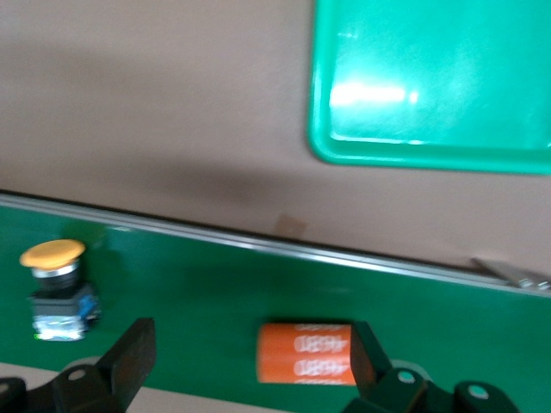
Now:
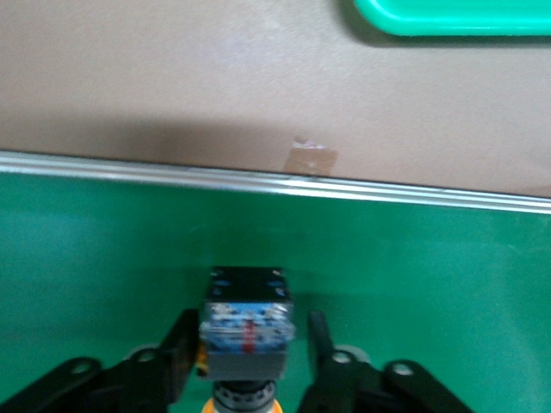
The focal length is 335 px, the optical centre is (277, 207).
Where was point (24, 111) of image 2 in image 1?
[129, 187]
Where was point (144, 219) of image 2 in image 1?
[185, 255]
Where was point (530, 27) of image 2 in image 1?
[419, 162]
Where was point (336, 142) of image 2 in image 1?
[306, 217]
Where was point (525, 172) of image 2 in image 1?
[438, 246]
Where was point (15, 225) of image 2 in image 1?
[123, 252]
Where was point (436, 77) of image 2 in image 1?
[371, 183]
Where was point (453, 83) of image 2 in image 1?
[382, 187]
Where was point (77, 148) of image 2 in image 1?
[153, 209]
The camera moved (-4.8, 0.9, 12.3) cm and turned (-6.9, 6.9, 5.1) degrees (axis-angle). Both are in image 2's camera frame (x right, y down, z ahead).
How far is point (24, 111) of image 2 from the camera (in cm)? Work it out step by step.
In image 1: (129, 187)
Lens distortion: small
Corrected for the turn = (129, 187) rotated by (6.9, -6.9, -5.1) degrees = (72, 160)
Parallax in y = 160 - 111 = 49 px
Pixels from centre = 160 - 207 = -47 px
Depth = (focal length × move down - pixels from centre × move ahead) / parallax = (335 × 0.9 - (-47) × 12.3) / 49 = (301.5 - (-578.1)) / 49 = 879.6 / 49 = 18.0 cm
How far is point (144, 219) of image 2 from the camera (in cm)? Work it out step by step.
In image 1: (185, 255)
Lens distortion: small
Corrected for the turn = (185, 255) rotated by (6.9, -6.9, -5.1) degrees = (144, 225)
Parallax in y = 225 - 219 = 6 px, too small to triangulate
Depth by eye ≈ 14.0 cm
